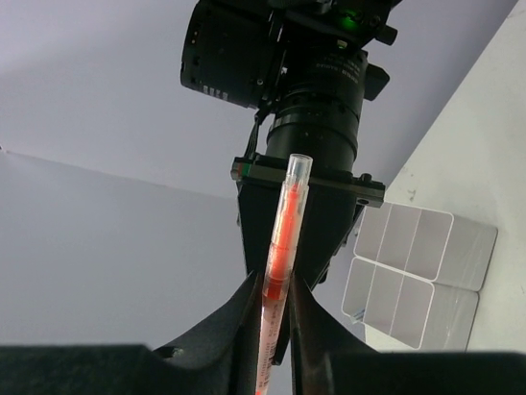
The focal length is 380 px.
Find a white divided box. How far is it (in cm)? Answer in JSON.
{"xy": [420, 261], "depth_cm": 53.0}
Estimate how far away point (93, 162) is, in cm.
93.4
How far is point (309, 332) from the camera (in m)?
0.09
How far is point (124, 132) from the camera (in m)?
0.85
